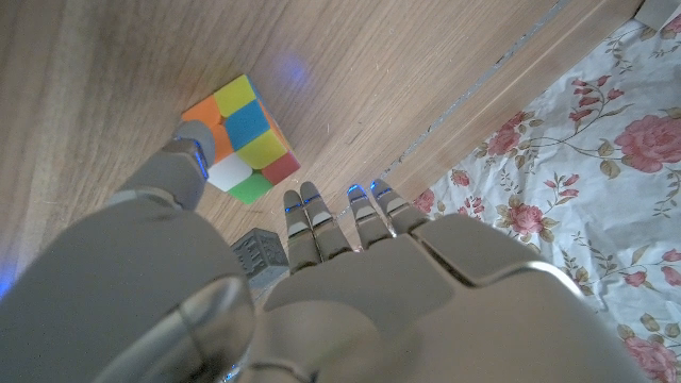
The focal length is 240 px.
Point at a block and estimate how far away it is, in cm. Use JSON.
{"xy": [280, 169], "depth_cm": 16.3}
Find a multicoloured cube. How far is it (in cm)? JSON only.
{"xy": [256, 161], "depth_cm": 14.6}
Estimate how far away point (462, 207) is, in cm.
53.8
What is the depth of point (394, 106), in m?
0.265
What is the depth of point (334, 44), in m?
0.171
